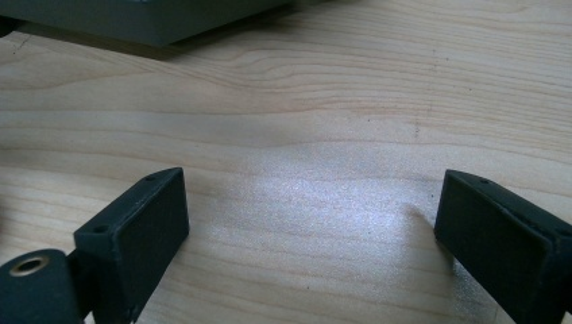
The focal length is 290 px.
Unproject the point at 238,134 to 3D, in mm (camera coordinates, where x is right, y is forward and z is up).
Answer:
(-25, 157, 15)

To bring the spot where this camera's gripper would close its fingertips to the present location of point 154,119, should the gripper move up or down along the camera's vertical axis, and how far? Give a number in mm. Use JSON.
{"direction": "up", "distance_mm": 30}

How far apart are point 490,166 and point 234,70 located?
151 mm

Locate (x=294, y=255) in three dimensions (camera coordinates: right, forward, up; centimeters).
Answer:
(0.4, 12.6, -4.1)

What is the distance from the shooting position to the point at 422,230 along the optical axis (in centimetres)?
13.2

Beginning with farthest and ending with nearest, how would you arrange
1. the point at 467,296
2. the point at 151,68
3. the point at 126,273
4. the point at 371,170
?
1. the point at 151,68
2. the point at 371,170
3. the point at 467,296
4. the point at 126,273

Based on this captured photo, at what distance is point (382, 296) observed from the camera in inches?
4.67

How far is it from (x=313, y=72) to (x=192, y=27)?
73 mm

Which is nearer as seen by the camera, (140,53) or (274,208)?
(274,208)

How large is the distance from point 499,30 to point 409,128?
0.368 ft

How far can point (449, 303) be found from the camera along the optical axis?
11.7 centimetres

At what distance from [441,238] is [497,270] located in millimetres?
25

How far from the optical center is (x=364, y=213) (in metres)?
0.136

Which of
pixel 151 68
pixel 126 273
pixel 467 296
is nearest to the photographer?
pixel 126 273

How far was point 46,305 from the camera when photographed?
46 millimetres

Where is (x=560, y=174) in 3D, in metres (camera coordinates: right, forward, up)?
(0.136, 0.145, -0.007)

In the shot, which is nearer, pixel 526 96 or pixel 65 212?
pixel 65 212

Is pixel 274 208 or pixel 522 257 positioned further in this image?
pixel 274 208

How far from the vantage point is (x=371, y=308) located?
116 mm

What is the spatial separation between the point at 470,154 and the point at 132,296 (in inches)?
6.25

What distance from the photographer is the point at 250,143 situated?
154 mm

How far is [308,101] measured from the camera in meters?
0.168

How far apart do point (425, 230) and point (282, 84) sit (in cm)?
10.9

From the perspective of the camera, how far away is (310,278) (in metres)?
0.122

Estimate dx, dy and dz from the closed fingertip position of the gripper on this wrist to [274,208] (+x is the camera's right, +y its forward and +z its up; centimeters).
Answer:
(-1.4, 2.4, -1.5)

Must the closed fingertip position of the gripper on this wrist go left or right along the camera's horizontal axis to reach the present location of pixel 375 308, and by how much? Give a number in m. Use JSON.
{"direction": "right", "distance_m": 0.027}

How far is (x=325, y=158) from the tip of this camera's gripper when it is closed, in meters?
0.040
